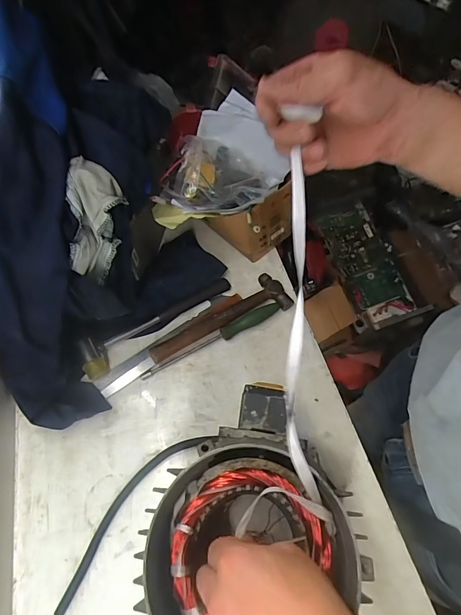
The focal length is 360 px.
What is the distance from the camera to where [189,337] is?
0.565 m

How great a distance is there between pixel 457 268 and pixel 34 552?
146.0cm

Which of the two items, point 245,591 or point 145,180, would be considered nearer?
point 245,591

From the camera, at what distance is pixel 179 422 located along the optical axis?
530 millimetres

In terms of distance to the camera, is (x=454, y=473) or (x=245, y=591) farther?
(x=454, y=473)

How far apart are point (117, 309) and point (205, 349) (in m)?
0.159

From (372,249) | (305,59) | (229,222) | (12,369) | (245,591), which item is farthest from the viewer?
(372,249)

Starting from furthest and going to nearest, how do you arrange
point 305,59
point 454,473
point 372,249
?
1. point 372,249
2. point 454,473
3. point 305,59

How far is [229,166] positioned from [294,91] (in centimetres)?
30.5

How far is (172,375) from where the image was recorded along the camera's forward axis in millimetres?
567

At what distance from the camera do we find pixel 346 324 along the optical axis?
104.2cm

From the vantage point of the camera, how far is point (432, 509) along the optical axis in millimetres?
372

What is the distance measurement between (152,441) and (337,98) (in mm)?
466

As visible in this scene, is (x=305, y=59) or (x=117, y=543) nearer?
(x=305, y=59)

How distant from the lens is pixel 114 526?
0.468m

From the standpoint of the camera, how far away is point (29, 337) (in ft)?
1.505

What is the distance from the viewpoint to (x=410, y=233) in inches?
58.00

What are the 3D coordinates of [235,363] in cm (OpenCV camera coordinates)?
(0.7, 8.7, 56.9)

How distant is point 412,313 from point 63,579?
0.935 m

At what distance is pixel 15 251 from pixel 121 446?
296 mm

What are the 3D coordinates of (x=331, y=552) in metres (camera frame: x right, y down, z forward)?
(0.087, 0.212, 0.316)

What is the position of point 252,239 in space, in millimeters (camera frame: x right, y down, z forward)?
(37, -116, 623)

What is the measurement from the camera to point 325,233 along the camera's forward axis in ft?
3.946
